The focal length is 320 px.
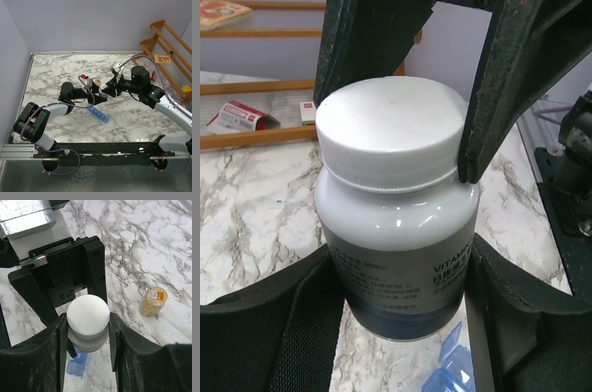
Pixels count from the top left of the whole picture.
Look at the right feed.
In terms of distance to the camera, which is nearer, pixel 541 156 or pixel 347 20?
pixel 347 20

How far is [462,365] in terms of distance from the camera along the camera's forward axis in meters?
0.28

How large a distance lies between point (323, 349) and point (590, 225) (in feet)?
1.42

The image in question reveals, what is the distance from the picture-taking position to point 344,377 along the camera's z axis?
28.6 cm

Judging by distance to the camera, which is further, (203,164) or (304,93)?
(304,93)

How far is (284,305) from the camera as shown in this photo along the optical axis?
0.246 feet

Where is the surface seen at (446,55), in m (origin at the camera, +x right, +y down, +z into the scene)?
(0.104, -0.288, 0.655)

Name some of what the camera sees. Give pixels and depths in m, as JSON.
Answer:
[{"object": "white-capped bottle", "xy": [394, 236], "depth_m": 0.080}]

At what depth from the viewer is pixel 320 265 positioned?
104 mm

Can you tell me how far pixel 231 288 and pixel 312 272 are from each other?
0.30 m

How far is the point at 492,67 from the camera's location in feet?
0.23

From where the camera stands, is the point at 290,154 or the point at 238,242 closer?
the point at 238,242

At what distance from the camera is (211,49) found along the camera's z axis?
0.69 m

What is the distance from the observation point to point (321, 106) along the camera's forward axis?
0.272 feet

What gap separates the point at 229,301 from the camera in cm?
7.5

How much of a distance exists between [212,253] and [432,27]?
21.37 inches

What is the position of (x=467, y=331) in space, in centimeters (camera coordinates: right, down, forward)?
(7.3, 13.8, 31.8)
